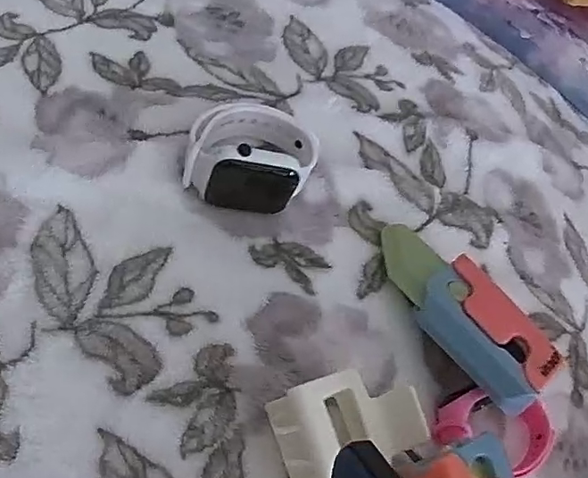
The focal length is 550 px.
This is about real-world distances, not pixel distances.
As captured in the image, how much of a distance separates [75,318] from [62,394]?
0.099 feet

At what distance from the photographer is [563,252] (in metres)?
0.312

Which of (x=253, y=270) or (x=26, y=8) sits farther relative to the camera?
(x=26, y=8)

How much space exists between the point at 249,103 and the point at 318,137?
39 millimetres

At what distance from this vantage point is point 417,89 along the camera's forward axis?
330 mm

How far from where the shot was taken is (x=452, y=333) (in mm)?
225

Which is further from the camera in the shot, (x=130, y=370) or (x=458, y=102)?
(x=458, y=102)

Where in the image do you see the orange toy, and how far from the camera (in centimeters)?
(549, 367), 21.6 centimeters

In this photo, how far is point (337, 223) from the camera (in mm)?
258

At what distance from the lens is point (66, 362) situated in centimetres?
18.5

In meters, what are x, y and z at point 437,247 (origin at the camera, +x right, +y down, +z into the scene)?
(0.074, 0.003, 0.274)

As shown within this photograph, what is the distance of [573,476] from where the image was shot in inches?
9.69

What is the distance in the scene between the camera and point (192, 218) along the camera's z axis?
0.232m

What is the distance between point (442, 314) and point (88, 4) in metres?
0.246

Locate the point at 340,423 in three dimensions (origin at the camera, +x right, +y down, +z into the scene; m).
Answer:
(0.019, 0.066, 0.194)

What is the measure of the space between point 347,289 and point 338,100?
0.112 metres

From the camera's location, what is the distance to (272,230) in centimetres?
24.4

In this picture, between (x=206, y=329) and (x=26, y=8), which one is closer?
(x=206, y=329)
